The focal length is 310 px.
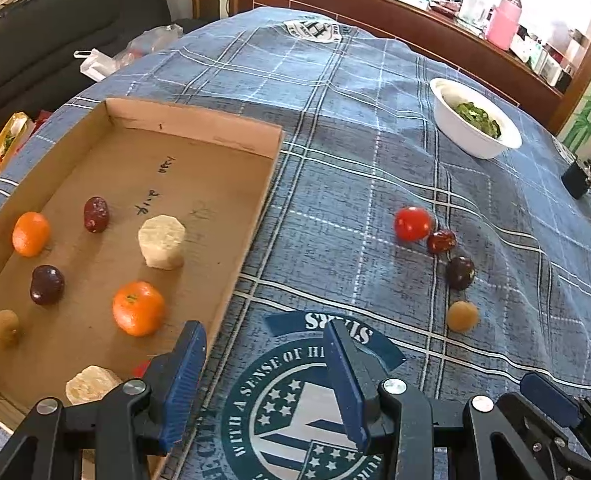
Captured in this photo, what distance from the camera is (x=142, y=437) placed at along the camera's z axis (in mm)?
56

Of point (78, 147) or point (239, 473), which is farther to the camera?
point (78, 147)

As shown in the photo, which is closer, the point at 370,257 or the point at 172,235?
the point at 172,235

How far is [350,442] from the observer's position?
0.545 feet

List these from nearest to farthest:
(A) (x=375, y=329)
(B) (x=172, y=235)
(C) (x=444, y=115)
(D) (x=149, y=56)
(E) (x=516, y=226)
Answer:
(B) (x=172, y=235) → (A) (x=375, y=329) → (E) (x=516, y=226) → (C) (x=444, y=115) → (D) (x=149, y=56)

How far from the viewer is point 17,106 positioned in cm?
61.7

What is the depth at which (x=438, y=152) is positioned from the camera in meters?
0.34

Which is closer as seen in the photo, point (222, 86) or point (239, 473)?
point (239, 473)

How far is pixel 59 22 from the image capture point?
619mm

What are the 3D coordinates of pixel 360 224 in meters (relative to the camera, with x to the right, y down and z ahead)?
(0.057, -0.014, 0.265)

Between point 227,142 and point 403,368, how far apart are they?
0.824ft

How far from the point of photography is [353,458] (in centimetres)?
16.0

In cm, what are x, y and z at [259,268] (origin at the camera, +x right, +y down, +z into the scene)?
(-2.7, 2.1, 22.6)

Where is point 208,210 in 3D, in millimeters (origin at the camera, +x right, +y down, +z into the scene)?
(-70, -24, 242)

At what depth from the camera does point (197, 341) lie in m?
0.10

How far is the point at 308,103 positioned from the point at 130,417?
362 mm

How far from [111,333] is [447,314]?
10.09 inches

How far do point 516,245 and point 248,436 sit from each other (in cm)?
32.8

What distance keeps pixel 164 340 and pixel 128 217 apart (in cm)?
10.9

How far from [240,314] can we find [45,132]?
1.033ft

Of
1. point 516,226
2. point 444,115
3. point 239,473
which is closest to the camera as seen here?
point 239,473

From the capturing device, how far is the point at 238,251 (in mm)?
228

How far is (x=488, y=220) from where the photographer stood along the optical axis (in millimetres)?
299
